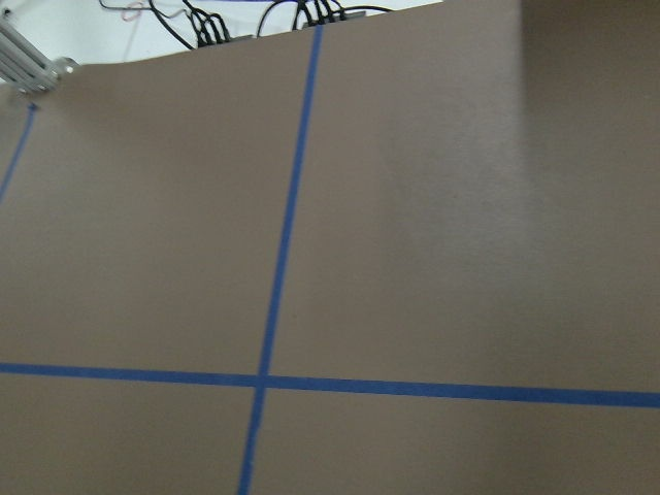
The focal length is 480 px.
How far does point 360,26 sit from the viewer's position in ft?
1.553

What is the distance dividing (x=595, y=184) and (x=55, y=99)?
1.737ft

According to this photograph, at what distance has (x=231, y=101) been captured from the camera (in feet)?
1.529

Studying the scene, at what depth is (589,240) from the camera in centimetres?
37.2

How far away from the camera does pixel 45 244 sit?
1.451 feet

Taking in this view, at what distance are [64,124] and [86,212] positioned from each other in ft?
0.365

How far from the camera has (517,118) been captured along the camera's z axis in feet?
1.363

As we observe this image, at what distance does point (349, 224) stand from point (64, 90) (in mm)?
347

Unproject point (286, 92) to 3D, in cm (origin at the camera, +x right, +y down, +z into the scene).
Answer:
(-4.3, -14.8, 46.0)

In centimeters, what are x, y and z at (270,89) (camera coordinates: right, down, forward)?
(-5.8, -15.3, 46.4)

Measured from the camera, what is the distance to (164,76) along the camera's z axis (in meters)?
0.489

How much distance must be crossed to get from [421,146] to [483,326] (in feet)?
0.536

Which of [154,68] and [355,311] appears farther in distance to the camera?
[154,68]

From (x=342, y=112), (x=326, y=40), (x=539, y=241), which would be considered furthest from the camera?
(x=326, y=40)

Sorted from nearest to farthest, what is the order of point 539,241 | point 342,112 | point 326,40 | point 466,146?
1. point 539,241
2. point 466,146
3. point 342,112
4. point 326,40

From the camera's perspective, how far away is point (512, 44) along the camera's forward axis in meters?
0.440

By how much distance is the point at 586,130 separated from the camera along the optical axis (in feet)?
1.320

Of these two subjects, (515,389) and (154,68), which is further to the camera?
(154,68)

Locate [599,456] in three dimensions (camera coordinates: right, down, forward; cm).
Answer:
(18.4, 14.4, 32.4)

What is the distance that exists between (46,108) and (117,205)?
0.154 metres

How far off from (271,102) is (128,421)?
0.307 meters

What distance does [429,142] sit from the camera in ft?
1.378

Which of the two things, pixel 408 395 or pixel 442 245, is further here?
pixel 442 245
